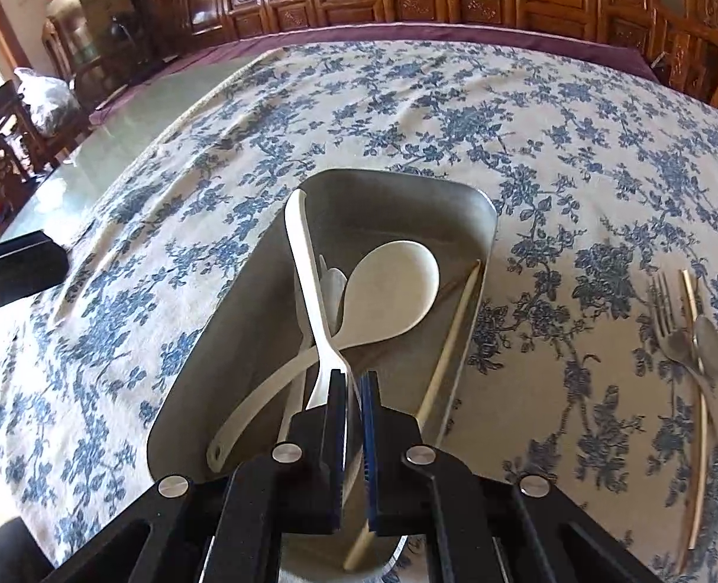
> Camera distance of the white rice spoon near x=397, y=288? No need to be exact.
0.20 m
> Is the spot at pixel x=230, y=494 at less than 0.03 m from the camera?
no
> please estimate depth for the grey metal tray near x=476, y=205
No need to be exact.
0.20 m
